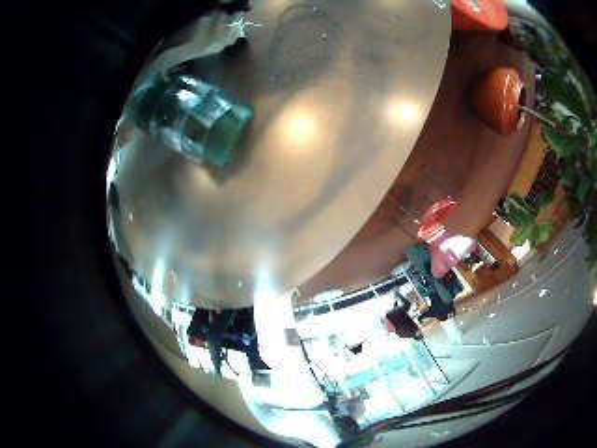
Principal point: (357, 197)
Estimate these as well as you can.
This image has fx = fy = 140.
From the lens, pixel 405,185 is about 1267 millimetres away.
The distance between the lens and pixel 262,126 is 65 millimetres.
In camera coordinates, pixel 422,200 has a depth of 1520 millimetres.
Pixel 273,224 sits 106 millimetres from the camera.
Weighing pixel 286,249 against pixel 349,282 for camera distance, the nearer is pixel 286,249.
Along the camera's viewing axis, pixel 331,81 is 64 millimetres out.
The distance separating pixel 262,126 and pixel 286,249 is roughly 116 millimetres.
